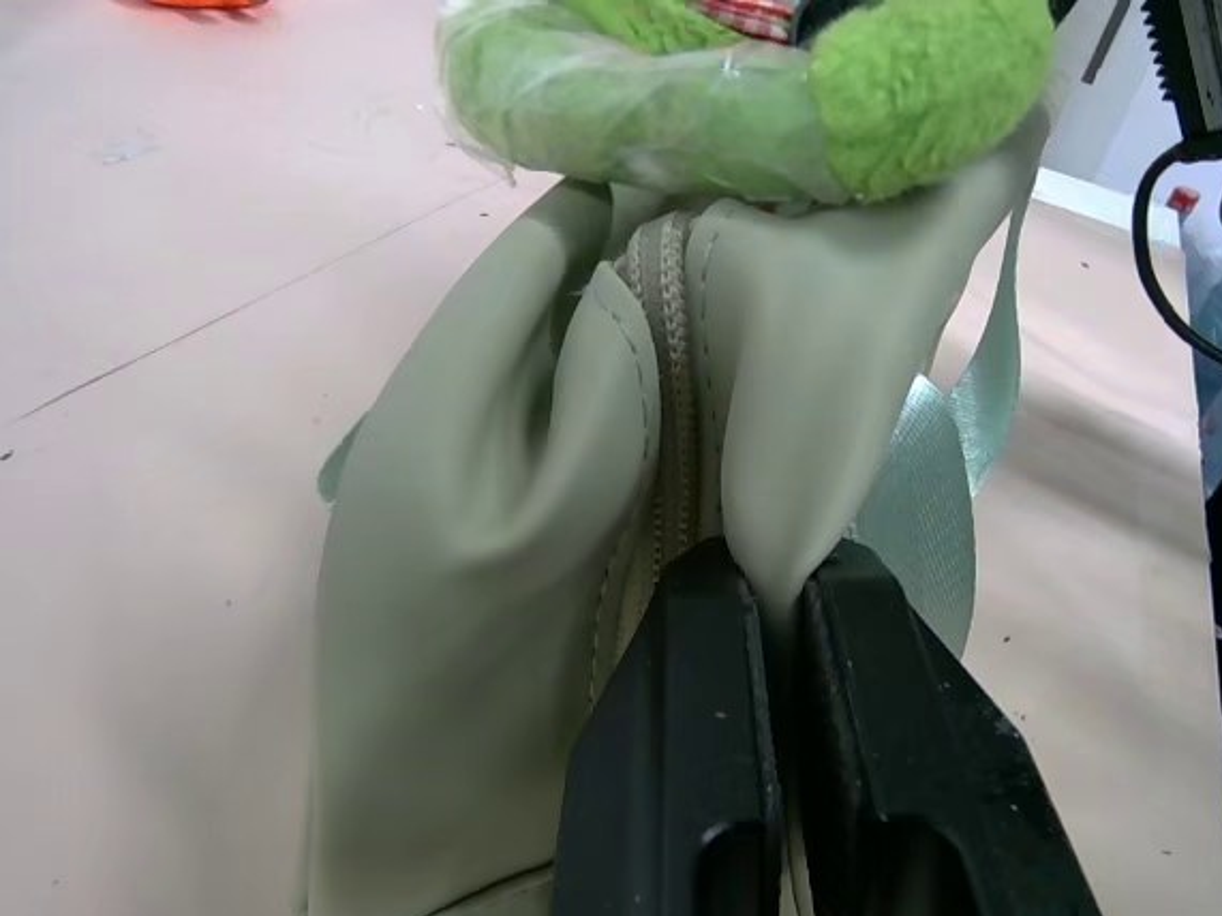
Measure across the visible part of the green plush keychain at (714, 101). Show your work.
Physical size ≈ 7.3 cm
Opposite edges: (450, 101), (1034, 101)
Apparent size = 1034 − 450 = 584 px
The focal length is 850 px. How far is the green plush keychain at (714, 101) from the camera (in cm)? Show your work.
Distance = focal length × physical size / apparent size = 850 × 7.3 / 584 = 10.6 cm
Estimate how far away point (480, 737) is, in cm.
9.3
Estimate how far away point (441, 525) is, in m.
0.09
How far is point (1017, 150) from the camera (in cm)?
9.7
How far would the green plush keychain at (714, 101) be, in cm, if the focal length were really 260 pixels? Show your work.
Distance = focal length × physical size / apparent size = 260 × 7.3 / 584 = 3.2 cm
